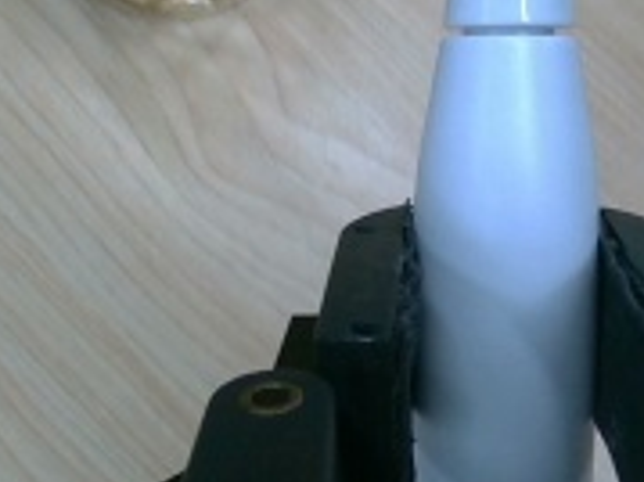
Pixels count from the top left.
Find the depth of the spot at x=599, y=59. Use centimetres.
Roughly 20.9 cm.
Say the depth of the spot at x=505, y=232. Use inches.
I'd estimate 3.5 in.
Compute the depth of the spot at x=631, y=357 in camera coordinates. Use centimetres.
It's about 8.2 cm away.
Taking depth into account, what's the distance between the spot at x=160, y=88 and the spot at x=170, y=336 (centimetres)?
I'd say 7.0 cm.
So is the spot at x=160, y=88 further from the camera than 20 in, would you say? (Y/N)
N
